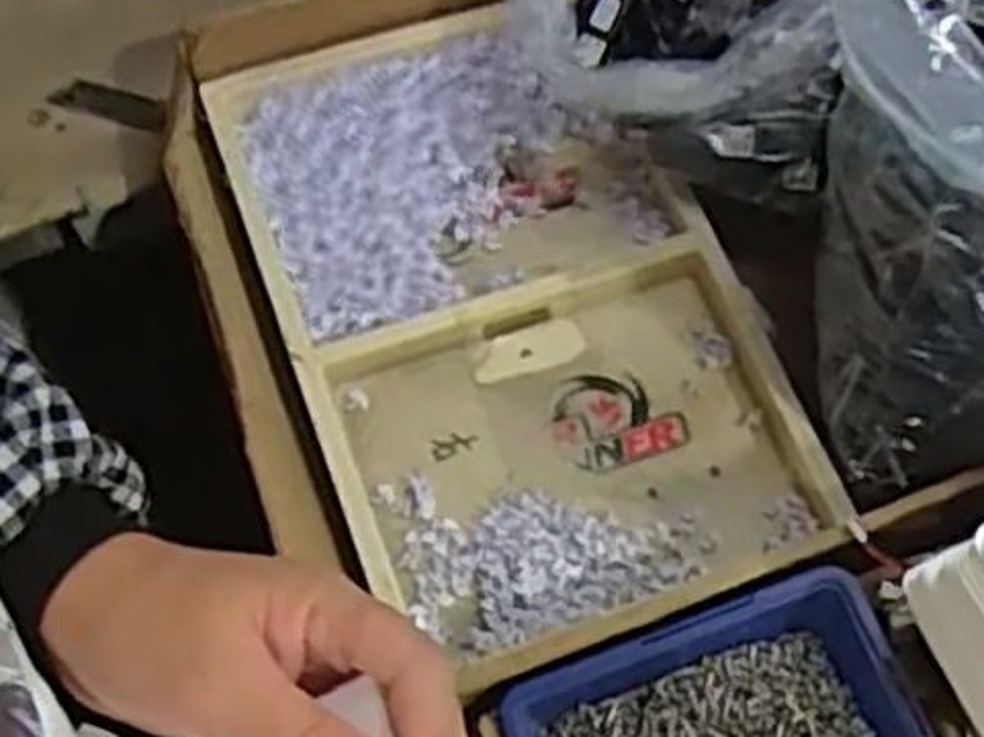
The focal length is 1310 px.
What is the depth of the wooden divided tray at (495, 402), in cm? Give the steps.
Edge pixels: (399, 29), (640, 627)
True span ≈ 28.2 cm
Apparent span = √((640 - 399)² + (627 - 29)²) = 645 px
Distance = focal length · true span / apparent span = 1310 · 28.2 / 645 = 57.3 cm
